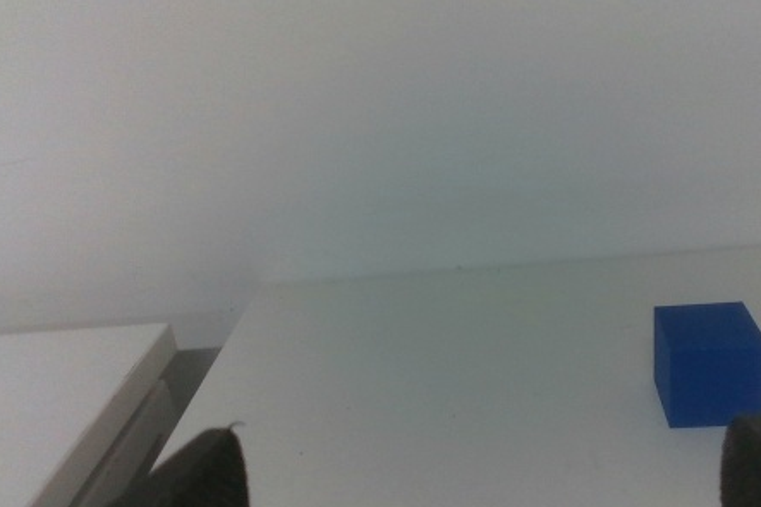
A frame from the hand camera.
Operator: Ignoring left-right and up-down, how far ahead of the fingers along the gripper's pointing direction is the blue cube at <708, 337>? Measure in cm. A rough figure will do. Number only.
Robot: 27
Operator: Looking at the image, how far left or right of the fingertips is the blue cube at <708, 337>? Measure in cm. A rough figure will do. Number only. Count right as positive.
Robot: +13
